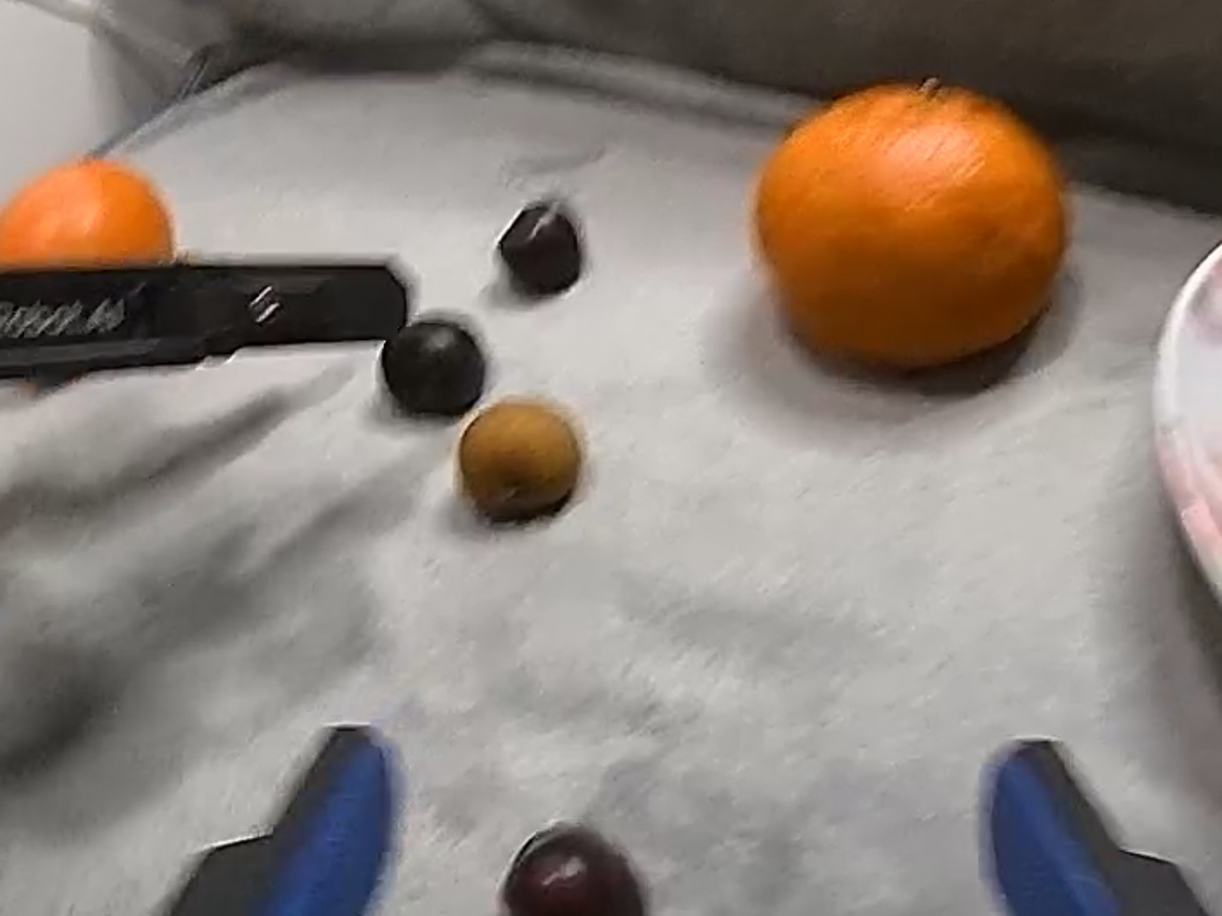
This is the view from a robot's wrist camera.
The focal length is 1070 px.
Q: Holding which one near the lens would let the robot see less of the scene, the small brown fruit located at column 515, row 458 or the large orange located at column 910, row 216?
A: the large orange
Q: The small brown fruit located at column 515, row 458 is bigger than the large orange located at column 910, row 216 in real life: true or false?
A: false
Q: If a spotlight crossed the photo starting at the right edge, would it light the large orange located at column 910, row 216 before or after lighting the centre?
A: before
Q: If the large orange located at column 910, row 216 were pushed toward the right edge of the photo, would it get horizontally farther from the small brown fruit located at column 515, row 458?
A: yes
